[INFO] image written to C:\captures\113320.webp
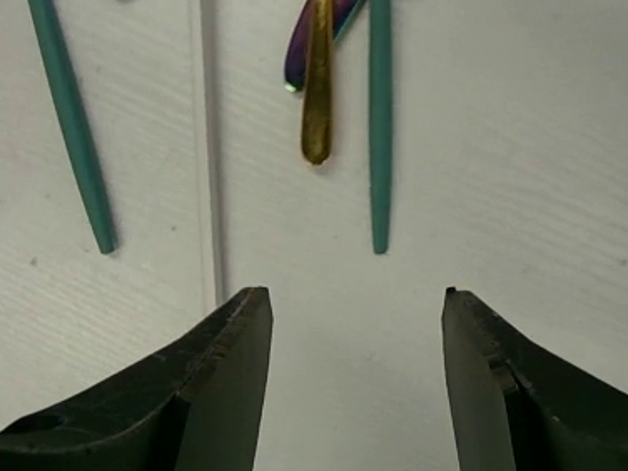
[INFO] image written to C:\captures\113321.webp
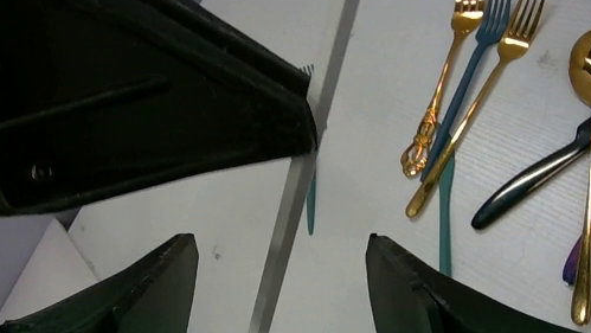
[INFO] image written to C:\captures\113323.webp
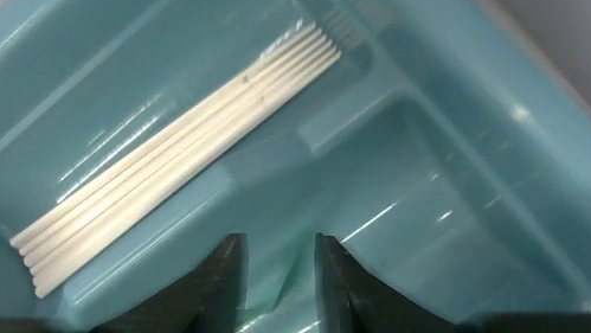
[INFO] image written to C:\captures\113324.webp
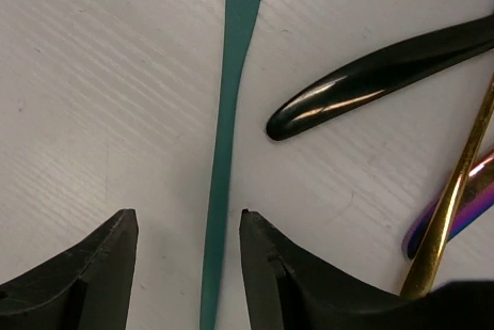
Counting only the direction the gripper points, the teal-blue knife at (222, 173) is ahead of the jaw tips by 2.9 centimetres.
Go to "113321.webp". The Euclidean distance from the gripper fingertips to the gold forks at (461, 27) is 34.9 centimetres.
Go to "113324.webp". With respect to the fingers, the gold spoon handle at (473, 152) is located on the right.
